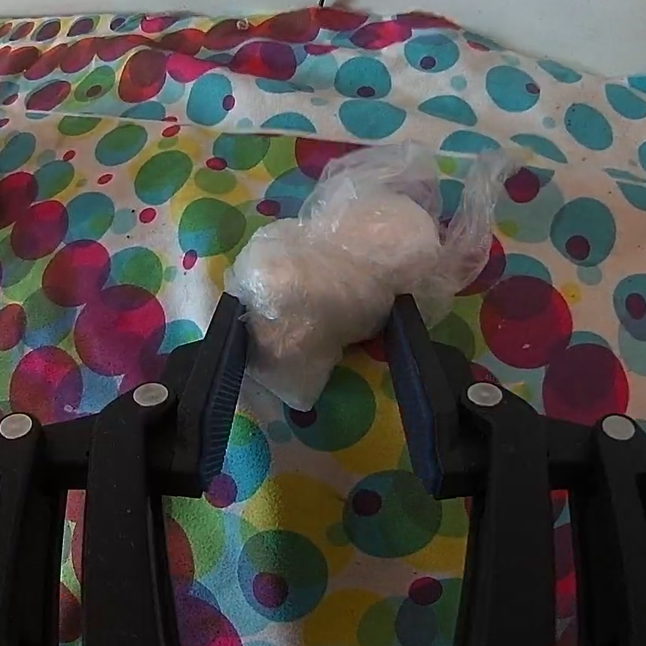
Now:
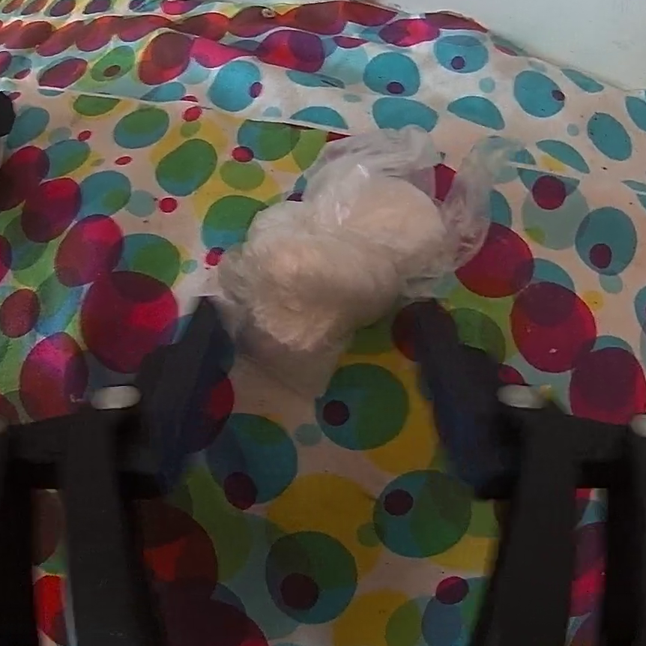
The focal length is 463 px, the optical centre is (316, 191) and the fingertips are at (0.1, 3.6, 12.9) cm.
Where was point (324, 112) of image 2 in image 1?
[292, 118]
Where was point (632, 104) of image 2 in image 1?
[613, 92]
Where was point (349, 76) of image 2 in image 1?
[320, 82]
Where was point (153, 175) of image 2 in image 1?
[132, 189]
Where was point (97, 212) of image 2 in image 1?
[85, 237]
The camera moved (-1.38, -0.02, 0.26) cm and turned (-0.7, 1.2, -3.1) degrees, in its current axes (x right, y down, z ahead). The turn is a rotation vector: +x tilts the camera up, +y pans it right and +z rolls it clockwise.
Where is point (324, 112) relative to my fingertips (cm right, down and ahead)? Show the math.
Match in image 1: (292, 118)
Lens distortion: small
Without the rotation = (292, 118) rotated by (0.7, -1.2, 3.1) degrees = (286, 111)
Disparity in x = 286 - 324 = -38 px
Pixels from centre = 286 - 316 = -30 px
Depth = (focal length * move right - pixels from centre * move ahead) / disparity = (463 * (-1.38) - (-30) * 0.26) / (-38) = (-638.94 - (-7.8)) / (-38) = -631.14 / (-38) = 16.6 cm
Right of the camera = (x - centre x) * depth / focal length = (324 - 316) * 16.6 / 463 = 0.3 cm
Down from the camera = (y - centre y) * depth / focal length = (112 - 191) * 16.6 / 463 = -2.8 cm
Offset = (right, down, depth) - fingertips = (0.3, -2.8, 16.6) - (0.1, 3.6, 12.9) = (0.2, -6.4, 3.7) cm
Between the fingers? no
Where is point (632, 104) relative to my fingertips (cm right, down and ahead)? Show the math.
Match in image 1: (613, 92)
Lens distortion: too large to triangulate
Depth ≈ 18.1 cm
Right of the camera ≈ 15.2 cm
Down from the camera ≈ -4.2 cm
Offset = (right, down, depth) - fingertips = (15.2, -4.2, 18.1) - (0.1, 3.6, 12.9) = (15.1, -7.8, 5.2) cm
Between the fingers? no
